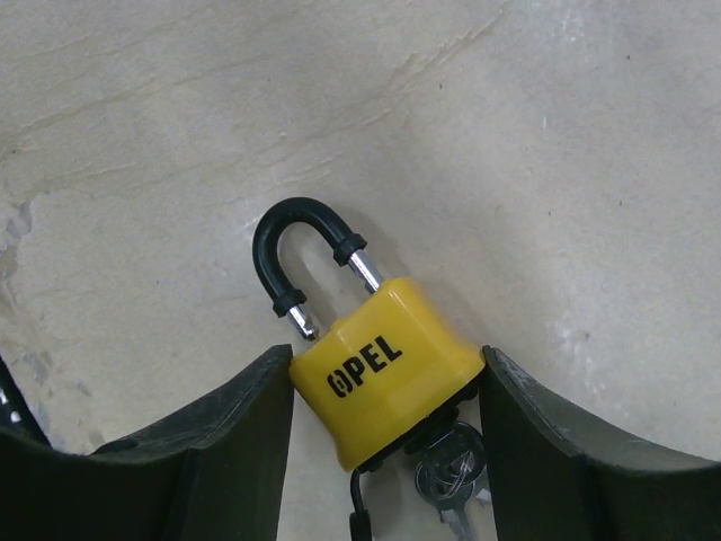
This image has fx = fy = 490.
Out of the spot at pixel (256, 338) and the spot at pixel (143, 438), closest to the camera is the spot at pixel (143, 438).
Out of the spot at pixel (640, 357) and the spot at pixel (495, 382), closest to the camera is the spot at pixel (495, 382).
Out of the spot at pixel (124, 53) and the spot at pixel (469, 249), closest to the camera is the spot at pixel (469, 249).
The spot at pixel (363, 499) lies at roughly 16.0 cm from the camera.
Taking depth into account, the spot at pixel (495, 382) and the spot at pixel (124, 53) are 16.6 cm apart.
The vector from the spot at pixel (256, 338) to the spot at pixel (143, 438) has a length of 8.8 cm.
distance from the spot at pixel (640, 357) to the spot at pixel (469, 249) is roughly 6.1 cm
